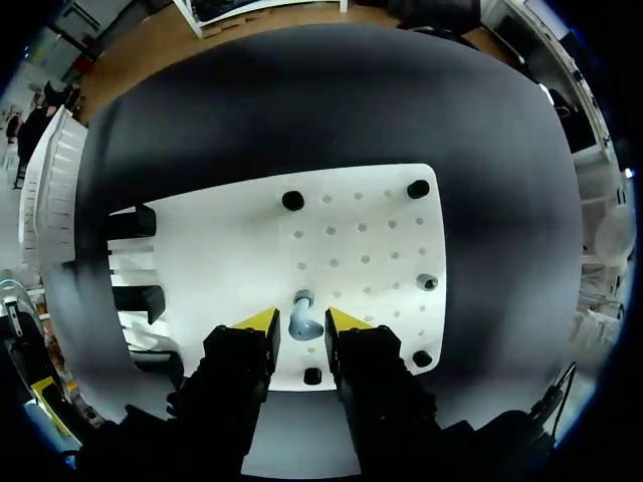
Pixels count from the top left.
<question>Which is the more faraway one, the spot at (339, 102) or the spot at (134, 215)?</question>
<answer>the spot at (339, 102)</answer>
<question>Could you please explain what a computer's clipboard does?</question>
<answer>It temporarily holds copied or cut data so that it can be pasted elsewhere.</answer>
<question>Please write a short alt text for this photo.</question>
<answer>A wide-angle view of a gripper reaching over a white board with holes and black pegs on a dark table.</answer>
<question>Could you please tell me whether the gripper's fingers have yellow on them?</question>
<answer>Yes, they do.</answer>
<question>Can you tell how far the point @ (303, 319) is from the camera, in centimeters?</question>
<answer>9.4 cm</answer>
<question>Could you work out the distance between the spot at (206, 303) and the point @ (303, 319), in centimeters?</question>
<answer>8.4 cm</answer>
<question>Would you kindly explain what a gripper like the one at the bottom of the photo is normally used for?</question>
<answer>It is normally used for grasping, holding and moving objects.</answer>
